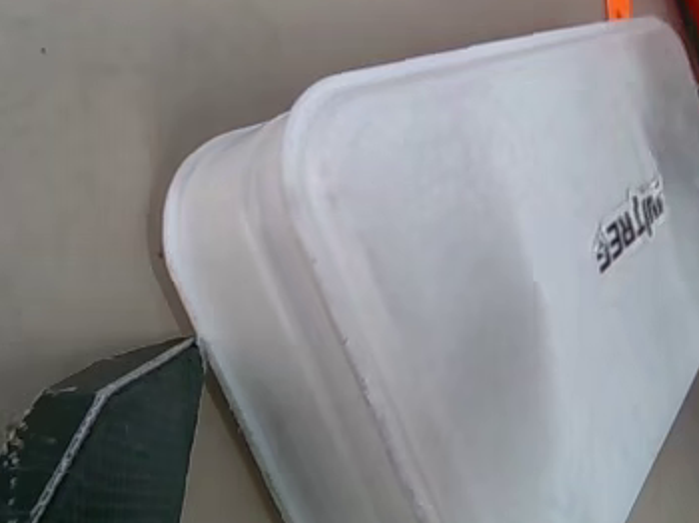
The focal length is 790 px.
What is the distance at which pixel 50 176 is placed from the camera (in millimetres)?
94

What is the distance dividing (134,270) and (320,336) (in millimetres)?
27

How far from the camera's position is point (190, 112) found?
0.375 ft

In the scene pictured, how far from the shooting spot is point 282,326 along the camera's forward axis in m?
0.091

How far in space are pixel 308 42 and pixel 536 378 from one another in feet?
0.228

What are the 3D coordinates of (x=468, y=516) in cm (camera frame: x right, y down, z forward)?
(1.4, 3.1, 9.3)

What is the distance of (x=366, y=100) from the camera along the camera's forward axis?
0.098 m

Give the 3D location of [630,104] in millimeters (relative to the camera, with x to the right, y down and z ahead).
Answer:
(63, -35, 174)

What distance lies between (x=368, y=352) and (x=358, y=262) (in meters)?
0.010

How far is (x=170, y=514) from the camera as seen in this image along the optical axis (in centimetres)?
8.6

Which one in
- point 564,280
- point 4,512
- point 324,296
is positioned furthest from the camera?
point 564,280

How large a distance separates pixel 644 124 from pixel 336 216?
117 millimetres

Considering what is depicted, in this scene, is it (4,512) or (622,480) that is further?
(622,480)

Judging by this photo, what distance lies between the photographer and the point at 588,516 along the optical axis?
11.9 centimetres

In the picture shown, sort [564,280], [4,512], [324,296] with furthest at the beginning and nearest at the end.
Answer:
[564,280] > [324,296] > [4,512]

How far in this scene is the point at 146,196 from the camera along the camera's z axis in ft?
0.342

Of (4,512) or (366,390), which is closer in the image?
(4,512)

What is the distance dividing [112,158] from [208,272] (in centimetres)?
2.0

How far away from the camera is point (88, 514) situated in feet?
0.224

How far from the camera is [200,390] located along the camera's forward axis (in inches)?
3.87

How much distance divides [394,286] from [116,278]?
3.4 cm

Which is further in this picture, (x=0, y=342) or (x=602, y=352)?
(x=602, y=352)

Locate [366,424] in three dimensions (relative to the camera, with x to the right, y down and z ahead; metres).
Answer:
(0.002, 0.019, 0.089)
